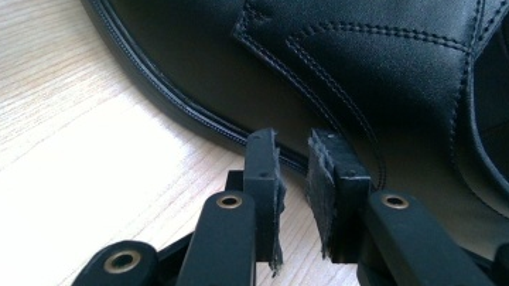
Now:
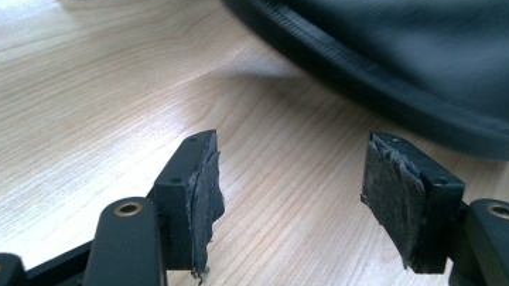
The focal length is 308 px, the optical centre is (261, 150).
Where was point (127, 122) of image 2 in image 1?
[72, 69]
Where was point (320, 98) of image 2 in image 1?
hidden
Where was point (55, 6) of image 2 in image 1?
out of view
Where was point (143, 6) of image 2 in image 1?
out of view
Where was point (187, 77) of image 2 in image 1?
hidden
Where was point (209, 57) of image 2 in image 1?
hidden
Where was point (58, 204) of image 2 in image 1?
out of view
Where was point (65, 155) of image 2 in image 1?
out of view
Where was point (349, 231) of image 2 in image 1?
hidden
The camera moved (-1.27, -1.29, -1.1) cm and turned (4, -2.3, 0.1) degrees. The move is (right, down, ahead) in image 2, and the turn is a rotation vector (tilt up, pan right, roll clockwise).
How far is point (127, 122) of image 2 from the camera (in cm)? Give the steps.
Match in image 1: (72, 69)
Lens distortion: small
With the camera's turn undone = (72, 69) rotated by (-4, 2.3, -0.1) degrees = (91, 94)
Parallax in x = 91 - 127 = -36 px
Pixels from centre = 91 - 261 = -170 px
Depth = (focal length * move right - pixels from centre * move ahead) / parallax = (308 * (-1.27) - (-170) * (-1.1)) / (-36) = (-391.16 - 187) / (-36) = -578.16 / (-36) = 16.1 cm
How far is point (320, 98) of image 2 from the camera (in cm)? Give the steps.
Match in image 1: hidden, so can't triangulate
Estimated depth ≈ 20.4 cm
